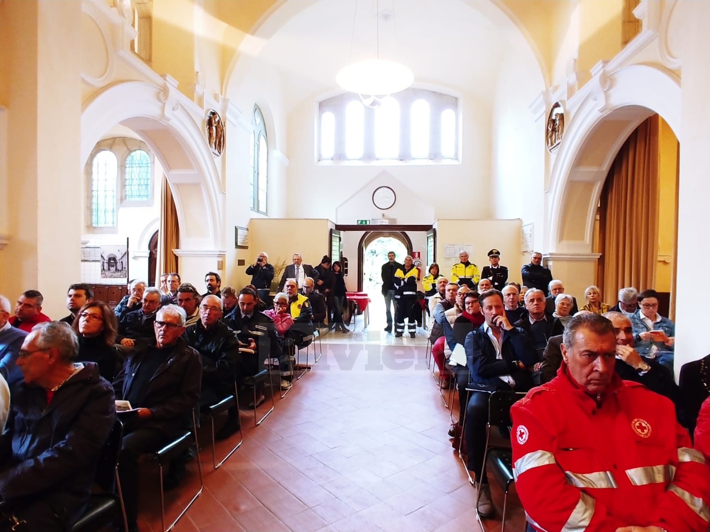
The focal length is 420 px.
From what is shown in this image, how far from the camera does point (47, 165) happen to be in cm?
384

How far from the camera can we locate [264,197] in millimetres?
11586

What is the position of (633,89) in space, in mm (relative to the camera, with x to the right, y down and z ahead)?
(3135, -1994, 4770)

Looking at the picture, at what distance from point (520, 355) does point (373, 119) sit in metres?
11.2

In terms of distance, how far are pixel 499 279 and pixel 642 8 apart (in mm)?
4304

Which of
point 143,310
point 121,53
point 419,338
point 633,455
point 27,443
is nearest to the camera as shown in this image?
point 633,455

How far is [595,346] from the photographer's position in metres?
1.53

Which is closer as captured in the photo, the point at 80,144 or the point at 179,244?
the point at 80,144

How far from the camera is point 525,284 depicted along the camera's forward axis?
673cm

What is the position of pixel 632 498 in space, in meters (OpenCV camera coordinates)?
(0.96, 0.80, 1.46)

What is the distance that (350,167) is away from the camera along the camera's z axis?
1288 centimetres

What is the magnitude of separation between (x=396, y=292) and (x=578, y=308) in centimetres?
326

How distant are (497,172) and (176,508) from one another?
11.1 metres

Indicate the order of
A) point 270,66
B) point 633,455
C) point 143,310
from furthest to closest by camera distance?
point 270,66, point 143,310, point 633,455

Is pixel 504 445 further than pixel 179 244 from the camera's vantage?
No

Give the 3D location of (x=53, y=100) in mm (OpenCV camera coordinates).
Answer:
(-2780, -1530, 3904)

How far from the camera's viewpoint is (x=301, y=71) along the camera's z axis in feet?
38.8

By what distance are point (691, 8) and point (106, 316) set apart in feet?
15.5

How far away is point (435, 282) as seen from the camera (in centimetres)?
771

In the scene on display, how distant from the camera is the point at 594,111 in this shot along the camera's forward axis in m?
5.71

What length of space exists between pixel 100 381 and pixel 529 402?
187 cm

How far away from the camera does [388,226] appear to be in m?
11.4

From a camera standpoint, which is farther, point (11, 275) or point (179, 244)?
point (179, 244)
